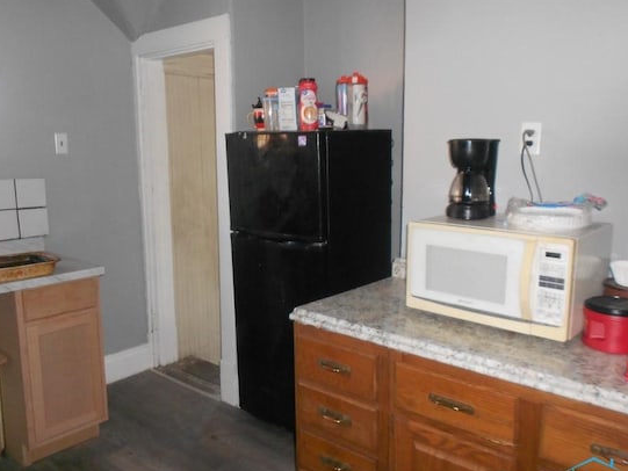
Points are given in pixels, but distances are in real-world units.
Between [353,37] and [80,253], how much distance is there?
6.35 ft

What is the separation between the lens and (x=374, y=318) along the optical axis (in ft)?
5.69

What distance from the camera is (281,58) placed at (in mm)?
2991

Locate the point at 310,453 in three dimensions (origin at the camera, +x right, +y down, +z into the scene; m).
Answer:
(-0.01, 0.75, 1.88)

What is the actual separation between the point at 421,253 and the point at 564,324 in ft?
1.54

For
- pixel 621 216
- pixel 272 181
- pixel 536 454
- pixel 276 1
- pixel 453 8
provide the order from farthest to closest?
1. pixel 276 1
2. pixel 272 181
3. pixel 453 8
4. pixel 621 216
5. pixel 536 454

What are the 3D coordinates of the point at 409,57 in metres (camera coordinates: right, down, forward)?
(0.38, -0.72, 2.19)

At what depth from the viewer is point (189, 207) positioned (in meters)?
3.54

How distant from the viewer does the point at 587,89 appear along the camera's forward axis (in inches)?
69.3

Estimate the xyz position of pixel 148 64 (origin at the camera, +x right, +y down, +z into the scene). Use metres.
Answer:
(-0.97, -1.00, 3.21)

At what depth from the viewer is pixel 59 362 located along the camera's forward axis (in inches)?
98.9

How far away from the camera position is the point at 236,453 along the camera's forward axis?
2.58 m

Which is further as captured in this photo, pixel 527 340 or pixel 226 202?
pixel 226 202

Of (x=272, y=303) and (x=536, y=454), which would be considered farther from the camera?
(x=272, y=303)

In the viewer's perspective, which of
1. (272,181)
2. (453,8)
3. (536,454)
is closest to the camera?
(536,454)

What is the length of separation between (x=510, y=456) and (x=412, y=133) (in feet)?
4.21

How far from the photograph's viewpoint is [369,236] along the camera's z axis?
2.60 meters

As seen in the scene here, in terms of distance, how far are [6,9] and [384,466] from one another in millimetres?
2719

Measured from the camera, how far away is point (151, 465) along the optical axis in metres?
2.49

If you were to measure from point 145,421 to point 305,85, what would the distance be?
6.23 ft

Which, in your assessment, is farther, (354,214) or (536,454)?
(354,214)

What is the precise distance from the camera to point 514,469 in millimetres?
1411

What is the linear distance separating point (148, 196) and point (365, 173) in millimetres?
1476
